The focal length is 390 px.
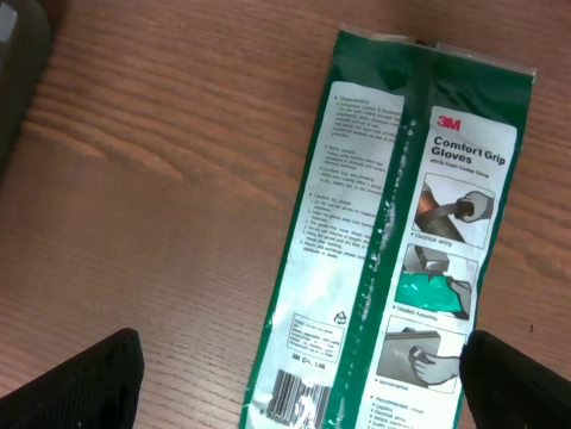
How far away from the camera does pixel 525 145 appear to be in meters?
0.257

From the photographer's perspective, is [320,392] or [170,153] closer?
[320,392]

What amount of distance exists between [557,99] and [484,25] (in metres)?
0.072

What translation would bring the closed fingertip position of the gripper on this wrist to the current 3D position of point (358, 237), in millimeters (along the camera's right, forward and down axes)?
(45, 154, -19)

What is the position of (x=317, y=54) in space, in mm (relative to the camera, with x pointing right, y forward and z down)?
(23, 273, -113)

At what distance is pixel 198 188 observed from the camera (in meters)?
0.274

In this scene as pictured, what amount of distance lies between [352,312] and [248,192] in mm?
107

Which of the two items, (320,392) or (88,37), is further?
(88,37)

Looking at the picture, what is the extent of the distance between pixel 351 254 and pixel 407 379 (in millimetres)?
86

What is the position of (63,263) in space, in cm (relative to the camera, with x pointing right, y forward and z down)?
(-15.7, 27.8, 3.5)

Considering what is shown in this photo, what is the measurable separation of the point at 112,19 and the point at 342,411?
1.042ft

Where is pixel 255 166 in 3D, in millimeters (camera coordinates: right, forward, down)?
(-21, 271, -34)

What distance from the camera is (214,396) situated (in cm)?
26.3

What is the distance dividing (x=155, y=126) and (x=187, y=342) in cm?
15.3

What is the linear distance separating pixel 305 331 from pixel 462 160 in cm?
15.1

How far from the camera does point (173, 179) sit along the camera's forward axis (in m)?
0.276

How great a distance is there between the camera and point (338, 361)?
9.58 inches

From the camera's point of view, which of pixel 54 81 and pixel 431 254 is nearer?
pixel 431 254

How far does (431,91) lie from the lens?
256 millimetres

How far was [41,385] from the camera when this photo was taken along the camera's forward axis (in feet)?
0.219

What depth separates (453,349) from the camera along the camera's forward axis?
0.785 ft

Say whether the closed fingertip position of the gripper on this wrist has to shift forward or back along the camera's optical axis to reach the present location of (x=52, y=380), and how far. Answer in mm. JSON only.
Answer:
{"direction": "back", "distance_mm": 27}

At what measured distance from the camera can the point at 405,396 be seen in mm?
239

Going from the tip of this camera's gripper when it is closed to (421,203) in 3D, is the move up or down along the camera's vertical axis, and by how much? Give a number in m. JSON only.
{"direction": "up", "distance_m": 0.041}

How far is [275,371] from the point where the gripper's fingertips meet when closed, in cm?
17.0
